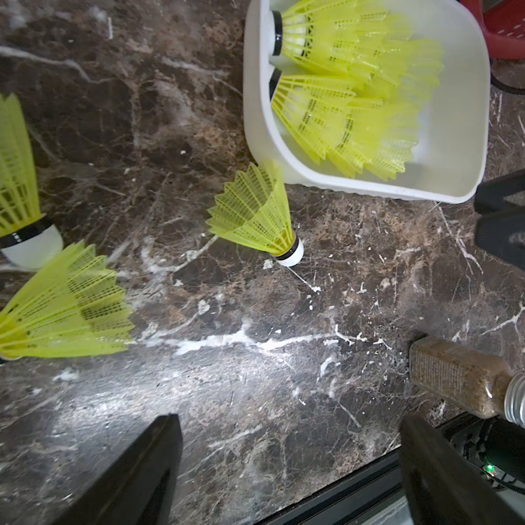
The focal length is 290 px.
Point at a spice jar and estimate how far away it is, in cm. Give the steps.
Pixel: (472, 378)
Edges: (460, 406), (488, 354)
Size in the image = √((488 − 460)² + (406 − 354)²) = 59 px
Physical size ≈ 5.7 cm
Depth = focal length × physical size ÷ size in the image = 290 × 5.7 ÷ 59 = 28.0 cm
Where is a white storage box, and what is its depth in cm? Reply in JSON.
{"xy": [442, 176], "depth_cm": 32.3}
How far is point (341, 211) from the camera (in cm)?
29.1
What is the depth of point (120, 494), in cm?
6.3
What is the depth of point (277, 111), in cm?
23.3
